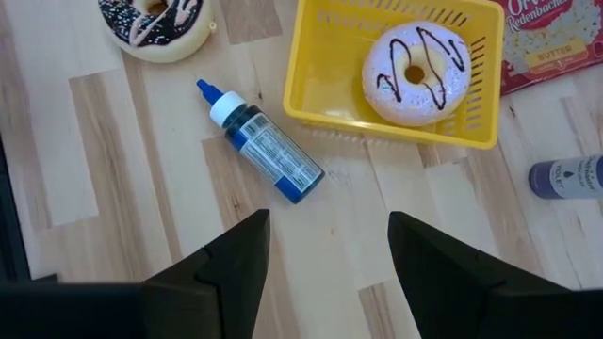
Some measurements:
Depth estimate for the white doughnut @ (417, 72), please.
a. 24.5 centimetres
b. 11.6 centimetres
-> a. 24.5 centimetres
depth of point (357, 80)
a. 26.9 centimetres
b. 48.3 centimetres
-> a. 26.9 centimetres
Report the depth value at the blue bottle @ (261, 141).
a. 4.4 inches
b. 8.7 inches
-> b. 8.7 inches
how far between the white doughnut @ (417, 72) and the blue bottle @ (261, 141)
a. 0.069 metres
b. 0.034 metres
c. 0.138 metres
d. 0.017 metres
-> c. 0.138 metres
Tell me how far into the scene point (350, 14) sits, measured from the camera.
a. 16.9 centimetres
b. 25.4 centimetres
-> b. 25.4 centimetres
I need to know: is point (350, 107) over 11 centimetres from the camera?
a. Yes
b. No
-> a. Yes
